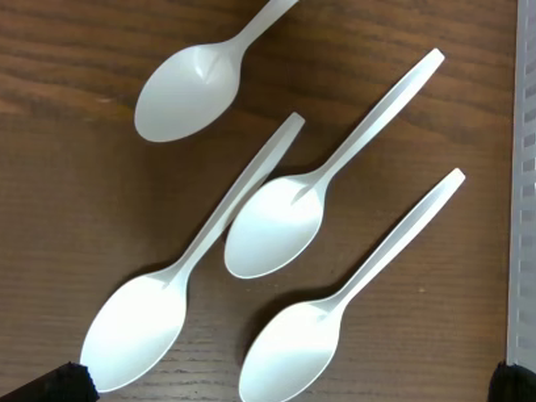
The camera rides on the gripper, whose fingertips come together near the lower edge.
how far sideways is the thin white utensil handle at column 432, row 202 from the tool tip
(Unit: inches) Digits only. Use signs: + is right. 3.2
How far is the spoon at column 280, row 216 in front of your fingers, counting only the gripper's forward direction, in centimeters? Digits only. 12.5
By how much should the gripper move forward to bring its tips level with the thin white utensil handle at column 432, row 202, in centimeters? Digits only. 14.9
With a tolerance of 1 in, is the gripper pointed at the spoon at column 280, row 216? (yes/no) yes
